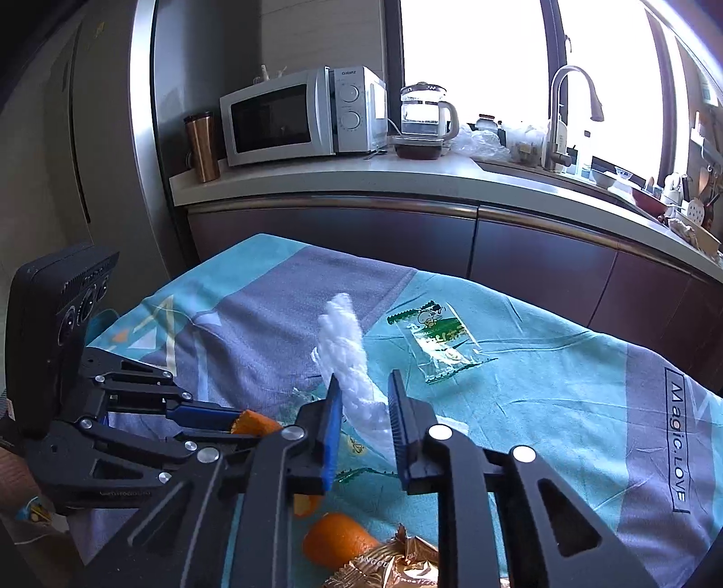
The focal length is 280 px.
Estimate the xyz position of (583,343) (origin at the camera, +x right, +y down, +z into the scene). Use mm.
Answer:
(210, 29, 202)

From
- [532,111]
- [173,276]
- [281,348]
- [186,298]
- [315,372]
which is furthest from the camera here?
[532,111]

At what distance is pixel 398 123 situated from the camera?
31.95 inches

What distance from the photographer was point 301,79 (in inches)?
19.04

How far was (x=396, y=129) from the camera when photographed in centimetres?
79.7

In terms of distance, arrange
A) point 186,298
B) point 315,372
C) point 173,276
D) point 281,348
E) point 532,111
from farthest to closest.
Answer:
point 532,111 > point 173,276 > point 186,298 > point 281,348 > point 315,372

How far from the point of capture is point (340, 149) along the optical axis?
617 millimetres

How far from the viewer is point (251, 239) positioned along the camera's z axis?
0.423 meters

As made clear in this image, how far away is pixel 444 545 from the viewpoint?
0.042m

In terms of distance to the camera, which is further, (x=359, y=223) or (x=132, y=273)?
(x=132, y=273)

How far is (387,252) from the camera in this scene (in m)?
0.542

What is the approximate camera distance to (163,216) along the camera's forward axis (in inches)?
22.58

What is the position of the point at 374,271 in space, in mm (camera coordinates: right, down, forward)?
(13, -49, 317)

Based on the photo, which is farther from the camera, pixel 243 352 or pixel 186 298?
pixel 186 298

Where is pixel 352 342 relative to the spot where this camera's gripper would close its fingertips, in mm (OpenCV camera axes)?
(-7, -22, 9)

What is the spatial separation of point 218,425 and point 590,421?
27.1 centimetres

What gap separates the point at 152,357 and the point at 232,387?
0.372ft

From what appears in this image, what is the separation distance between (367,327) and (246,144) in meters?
0.731

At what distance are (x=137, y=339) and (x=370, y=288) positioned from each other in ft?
0.911

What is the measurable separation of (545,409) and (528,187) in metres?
0.404

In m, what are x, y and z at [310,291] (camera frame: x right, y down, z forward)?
(-0.057, -0.024, 0.297)

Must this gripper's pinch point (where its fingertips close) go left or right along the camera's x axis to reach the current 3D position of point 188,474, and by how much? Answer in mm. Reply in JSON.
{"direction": "left", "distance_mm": 49}

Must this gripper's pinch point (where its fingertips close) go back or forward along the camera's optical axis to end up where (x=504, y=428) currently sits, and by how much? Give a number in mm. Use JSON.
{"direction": "forward", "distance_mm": 32}

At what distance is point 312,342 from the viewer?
0.236 metres

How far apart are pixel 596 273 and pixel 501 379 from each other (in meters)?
0.468

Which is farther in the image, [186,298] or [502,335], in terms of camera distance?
[186,298]

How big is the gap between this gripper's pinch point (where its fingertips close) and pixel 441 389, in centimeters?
8.8
